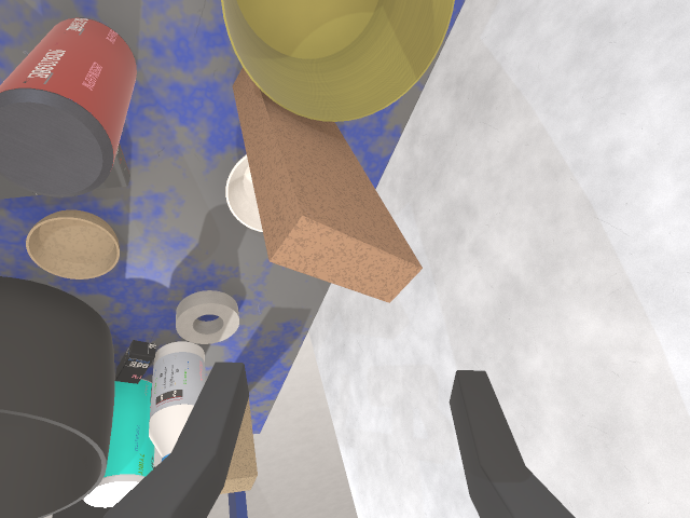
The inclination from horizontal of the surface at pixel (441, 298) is 90°.
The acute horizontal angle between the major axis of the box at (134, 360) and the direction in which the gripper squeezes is 54°.
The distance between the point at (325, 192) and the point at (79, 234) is 28 cm.
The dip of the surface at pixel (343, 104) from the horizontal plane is 86°.
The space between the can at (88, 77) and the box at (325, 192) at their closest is 6 cm.
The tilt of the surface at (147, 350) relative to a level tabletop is 89°.
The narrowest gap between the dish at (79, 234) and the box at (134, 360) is 11 cm.
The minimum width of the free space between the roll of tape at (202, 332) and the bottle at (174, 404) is 2 cm.
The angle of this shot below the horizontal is 46°.
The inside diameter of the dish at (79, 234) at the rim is 6 cm.
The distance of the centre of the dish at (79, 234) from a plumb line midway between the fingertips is 21 cm.
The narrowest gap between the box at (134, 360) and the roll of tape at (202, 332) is 4 cm.
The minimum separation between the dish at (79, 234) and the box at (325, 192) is 16 cm.
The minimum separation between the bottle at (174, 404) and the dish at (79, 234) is 13 cm.
